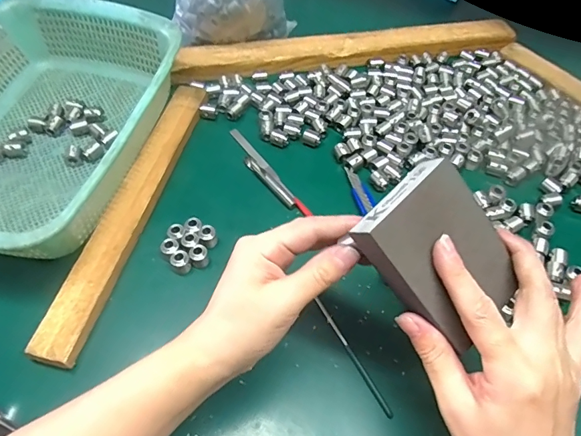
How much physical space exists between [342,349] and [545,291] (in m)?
0.162

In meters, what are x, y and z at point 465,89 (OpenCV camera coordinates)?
(0.211, -0.154, 0.522)

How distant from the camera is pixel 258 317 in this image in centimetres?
24.8

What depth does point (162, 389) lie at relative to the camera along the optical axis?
253 millimetres

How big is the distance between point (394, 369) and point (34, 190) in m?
0.382

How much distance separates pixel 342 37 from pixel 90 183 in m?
0.370

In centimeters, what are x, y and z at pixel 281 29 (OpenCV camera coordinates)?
(-1.3, -25.3, 57.9)

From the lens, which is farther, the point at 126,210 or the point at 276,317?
the point at 126,210

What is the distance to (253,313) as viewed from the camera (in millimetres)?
247

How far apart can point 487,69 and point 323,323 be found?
395 millimetres

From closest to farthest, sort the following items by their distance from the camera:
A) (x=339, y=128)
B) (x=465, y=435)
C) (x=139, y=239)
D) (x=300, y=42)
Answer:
(x=465, y=435) < (x=139, y=239) < (x=339, y=128) < (x=300, y=42)

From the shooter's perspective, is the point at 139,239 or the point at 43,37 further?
the point at 43,37

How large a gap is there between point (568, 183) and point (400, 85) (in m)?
0.213

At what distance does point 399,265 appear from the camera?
24.1cm

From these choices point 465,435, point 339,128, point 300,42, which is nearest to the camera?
point 465,435

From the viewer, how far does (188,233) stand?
0.393 metres

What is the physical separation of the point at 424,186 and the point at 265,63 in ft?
1.144

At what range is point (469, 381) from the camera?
24.7 centimetres

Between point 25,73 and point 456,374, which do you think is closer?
point 456,374

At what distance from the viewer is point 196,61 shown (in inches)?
20.53

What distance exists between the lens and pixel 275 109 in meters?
0.491

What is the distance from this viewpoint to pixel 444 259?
0.786 feet

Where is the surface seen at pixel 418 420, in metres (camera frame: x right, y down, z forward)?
(0.095, 0.151, 0.322)
